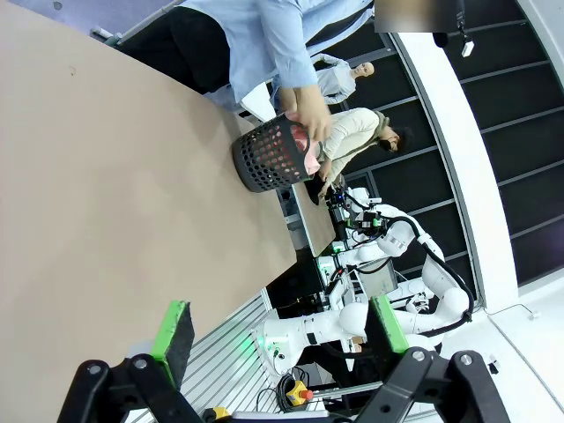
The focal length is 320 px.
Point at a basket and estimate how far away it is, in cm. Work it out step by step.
Location: (269, 159)
Edge pixels: (237, 170), (310, 140)
Span in pixels = sqrt((310 - 237)^2 + (170 - 140)^2) = 79 px
Real span: about 23.5 cm
Distance from the camera = focal length * real span / span in pixels = 320 * 23.5 / 79 = 95.2 cm
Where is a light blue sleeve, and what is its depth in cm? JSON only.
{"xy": [280, 15], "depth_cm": 70.3}
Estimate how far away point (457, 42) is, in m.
4.071
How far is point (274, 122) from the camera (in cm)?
91.7
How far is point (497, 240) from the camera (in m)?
4.129
